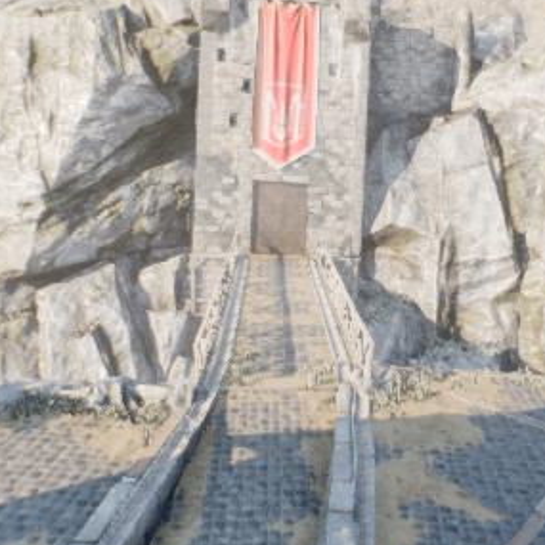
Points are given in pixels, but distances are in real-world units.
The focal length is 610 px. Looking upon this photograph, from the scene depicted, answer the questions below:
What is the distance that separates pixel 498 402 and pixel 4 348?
25.3 meters

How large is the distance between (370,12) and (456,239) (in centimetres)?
1311

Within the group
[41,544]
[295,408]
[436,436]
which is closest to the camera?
[41,544]

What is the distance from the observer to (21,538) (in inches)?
428

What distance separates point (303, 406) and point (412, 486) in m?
4.17

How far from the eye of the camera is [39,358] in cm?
3300

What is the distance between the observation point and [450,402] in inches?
610

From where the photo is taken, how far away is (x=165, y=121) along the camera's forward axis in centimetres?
3380

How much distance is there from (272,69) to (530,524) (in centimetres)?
2601

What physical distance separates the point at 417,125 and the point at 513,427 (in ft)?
80.2

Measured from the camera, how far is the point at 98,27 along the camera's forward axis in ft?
107

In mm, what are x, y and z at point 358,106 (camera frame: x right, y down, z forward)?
(4717, -9137, 32108)

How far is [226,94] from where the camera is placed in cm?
3205

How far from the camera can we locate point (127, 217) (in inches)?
1339

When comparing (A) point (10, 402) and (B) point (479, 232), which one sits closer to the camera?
(A) point (10, 402)

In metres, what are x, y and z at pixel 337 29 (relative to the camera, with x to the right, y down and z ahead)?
(3.49, -13.16, 31.27)

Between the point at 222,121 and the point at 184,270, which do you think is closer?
the point at 222,121

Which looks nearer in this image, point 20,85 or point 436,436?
point 436,436

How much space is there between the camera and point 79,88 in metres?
32.4

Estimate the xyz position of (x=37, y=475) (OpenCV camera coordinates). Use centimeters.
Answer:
(-414, 351, 1264)

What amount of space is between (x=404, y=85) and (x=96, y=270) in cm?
2012

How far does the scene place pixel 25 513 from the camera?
11492 mm

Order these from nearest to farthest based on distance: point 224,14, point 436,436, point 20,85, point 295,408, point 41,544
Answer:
point 41,544
point 436,436
point 295,408
point 224,14
point 20,85
